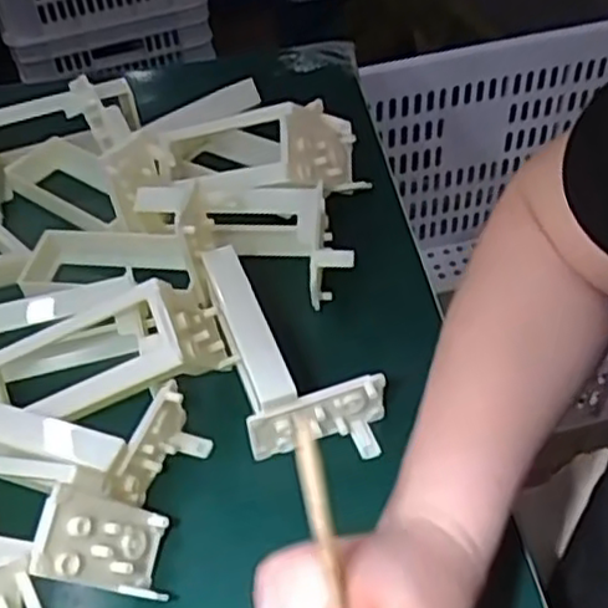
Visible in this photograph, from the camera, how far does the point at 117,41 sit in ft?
4.487

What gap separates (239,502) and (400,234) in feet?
0.992

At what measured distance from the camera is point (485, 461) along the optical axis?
345 mm

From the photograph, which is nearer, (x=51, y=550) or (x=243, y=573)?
(x=51, y=550)

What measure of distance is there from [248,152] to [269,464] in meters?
0.268

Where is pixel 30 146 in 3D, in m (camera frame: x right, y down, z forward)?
(-0.210, -0.121, 0.616)

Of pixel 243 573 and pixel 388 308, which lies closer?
pixel 243 573

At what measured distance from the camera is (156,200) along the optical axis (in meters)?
0.517

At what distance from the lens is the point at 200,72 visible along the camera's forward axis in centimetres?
68.8

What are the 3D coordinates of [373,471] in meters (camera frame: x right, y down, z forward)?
(0.038, 0.093, 0.436)

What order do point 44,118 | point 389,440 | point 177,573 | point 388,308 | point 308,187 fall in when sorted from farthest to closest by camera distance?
point 388,308, point 44,118, point 308,187, point 389,440, point 177,573

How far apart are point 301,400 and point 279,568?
0.455ft

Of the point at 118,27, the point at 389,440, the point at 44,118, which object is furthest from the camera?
the point at 118,27

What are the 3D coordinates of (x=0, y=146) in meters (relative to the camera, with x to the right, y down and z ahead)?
(-0.229, -0.119, 0.607)

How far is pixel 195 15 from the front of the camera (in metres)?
1.398

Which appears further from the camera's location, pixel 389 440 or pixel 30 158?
pixel 30 158

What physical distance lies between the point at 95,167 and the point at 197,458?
0.921 feet

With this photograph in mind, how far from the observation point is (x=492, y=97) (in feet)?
3.306

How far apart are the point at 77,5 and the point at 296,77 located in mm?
769

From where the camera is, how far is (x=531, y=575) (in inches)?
15.66

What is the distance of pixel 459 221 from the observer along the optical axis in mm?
1133

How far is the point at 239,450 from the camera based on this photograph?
0.452m

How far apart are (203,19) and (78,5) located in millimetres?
215
